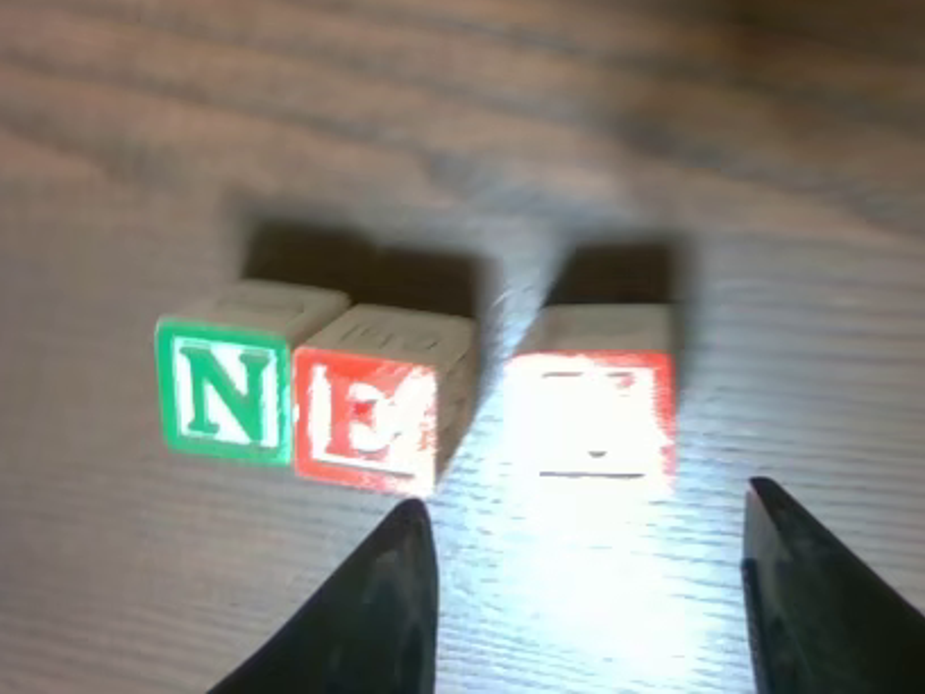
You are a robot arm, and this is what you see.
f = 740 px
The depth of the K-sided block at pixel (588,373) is 13.9 centimetres.
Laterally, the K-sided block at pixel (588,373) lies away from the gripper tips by 0.3 centimetres right.
